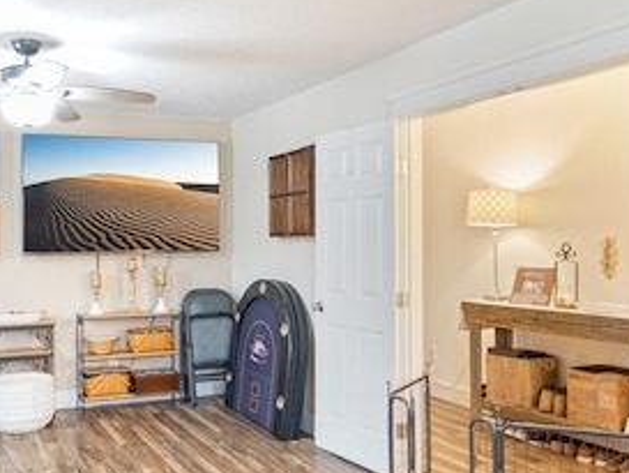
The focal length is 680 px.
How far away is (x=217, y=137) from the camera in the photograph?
20.2ft

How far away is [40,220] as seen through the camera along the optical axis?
5.31m

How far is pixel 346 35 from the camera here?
3684 mm

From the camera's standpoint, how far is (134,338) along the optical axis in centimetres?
556

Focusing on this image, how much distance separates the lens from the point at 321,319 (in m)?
4.71

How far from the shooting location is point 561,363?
5195mm

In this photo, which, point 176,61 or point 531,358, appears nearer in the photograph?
point 176,61

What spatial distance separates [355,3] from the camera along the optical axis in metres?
3.17

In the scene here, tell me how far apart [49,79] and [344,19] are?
156cm

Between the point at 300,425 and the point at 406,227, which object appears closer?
the point at 406,227

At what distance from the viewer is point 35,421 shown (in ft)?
15.5

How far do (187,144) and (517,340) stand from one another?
3133mm

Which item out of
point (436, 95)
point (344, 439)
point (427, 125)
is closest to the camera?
point (436, 95)

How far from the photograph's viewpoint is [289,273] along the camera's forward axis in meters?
5.29

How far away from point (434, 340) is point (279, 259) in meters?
1.70

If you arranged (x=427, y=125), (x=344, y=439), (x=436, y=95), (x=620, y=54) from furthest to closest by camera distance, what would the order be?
(x=427, y=125)
(x=344, y=439)
(x=436, y=95)
(x=620, y=54)

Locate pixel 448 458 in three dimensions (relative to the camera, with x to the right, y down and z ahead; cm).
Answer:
(84, 145, 461)

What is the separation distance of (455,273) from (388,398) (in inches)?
91.7

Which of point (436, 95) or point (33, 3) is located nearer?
point (33, 3)

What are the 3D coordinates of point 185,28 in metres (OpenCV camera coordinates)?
(-0.67, -1.06, 3.43)

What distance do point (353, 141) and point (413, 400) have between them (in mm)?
1605

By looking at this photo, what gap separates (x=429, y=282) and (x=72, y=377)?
328 centimetres

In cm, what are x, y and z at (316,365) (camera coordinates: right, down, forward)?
(-1, 89, 474)
